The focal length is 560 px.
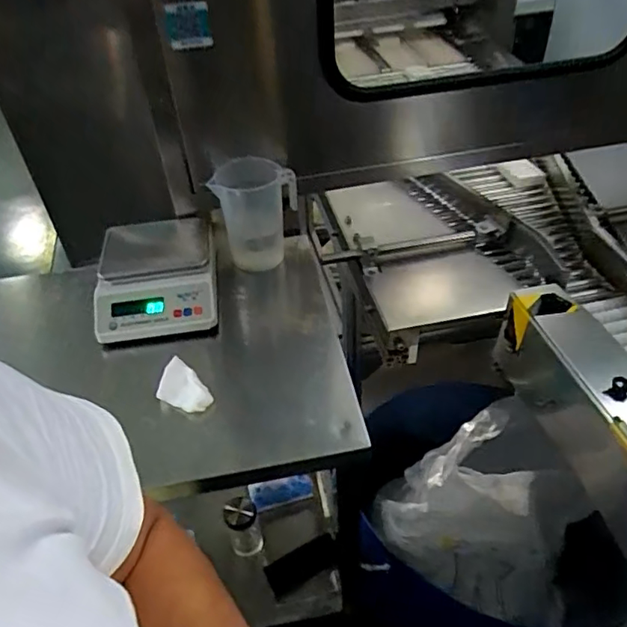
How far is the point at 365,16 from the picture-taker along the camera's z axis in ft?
6.783

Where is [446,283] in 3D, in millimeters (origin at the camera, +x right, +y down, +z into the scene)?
(247, -56, 1044)

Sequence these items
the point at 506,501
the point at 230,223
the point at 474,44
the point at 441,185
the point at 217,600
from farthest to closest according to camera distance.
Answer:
the point at 474,44, the point at 441,185, the point at 230,223, the point at 506,501, the point at 217,600

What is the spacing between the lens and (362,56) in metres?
2.085

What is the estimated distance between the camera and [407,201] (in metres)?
1.219

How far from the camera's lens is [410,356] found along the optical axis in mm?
980

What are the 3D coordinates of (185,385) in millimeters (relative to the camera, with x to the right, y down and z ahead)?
(-182, 103, 801)

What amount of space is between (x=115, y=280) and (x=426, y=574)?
2.498 ft

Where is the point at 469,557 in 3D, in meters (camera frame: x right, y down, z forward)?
(0.303, 0.475, 1.088)

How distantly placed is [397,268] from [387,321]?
0.174 m

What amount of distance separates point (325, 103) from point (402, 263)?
355 millimetres

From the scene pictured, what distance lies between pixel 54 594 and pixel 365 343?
1.126 m

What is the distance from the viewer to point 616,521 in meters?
0.948

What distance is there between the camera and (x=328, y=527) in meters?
1.239

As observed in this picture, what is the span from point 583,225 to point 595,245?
2.93 inches

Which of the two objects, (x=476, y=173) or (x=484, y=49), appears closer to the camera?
(x=476, y=173)

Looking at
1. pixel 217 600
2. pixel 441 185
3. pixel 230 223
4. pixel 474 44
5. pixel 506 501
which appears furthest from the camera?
pixel 474 44

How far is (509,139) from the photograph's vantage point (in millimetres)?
1057

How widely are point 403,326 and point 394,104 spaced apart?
1.250ft

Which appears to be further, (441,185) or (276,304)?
(441,185)

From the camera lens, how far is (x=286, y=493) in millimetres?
1250

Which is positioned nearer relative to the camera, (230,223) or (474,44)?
(230,223)

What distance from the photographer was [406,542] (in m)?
1.050
